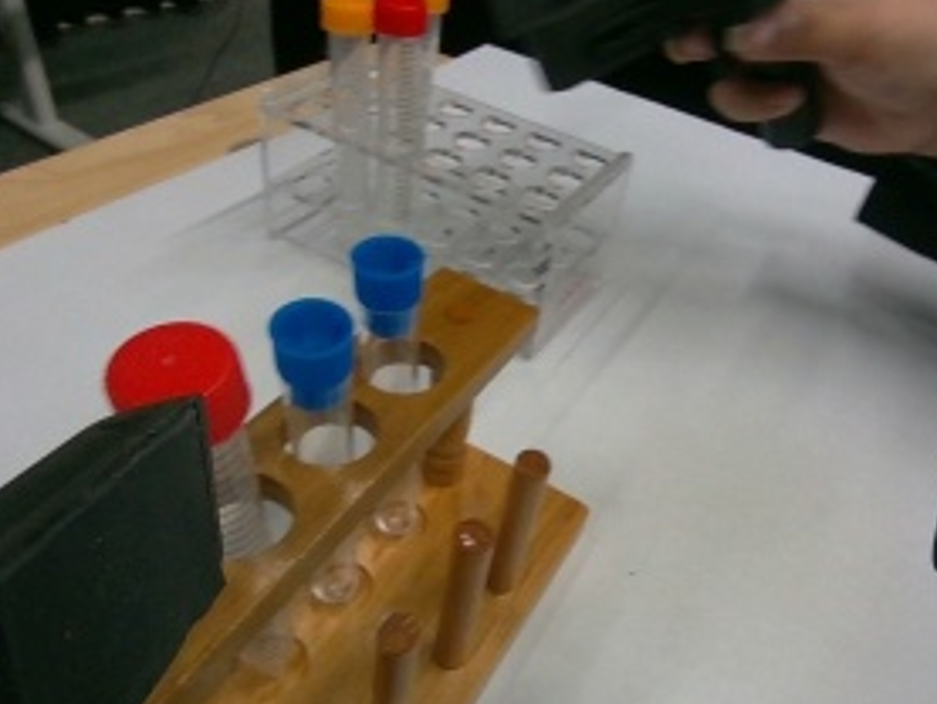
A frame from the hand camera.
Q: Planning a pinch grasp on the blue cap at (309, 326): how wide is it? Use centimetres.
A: 1.4 cm.
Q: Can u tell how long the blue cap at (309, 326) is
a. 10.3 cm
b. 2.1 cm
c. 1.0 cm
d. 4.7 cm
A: b.
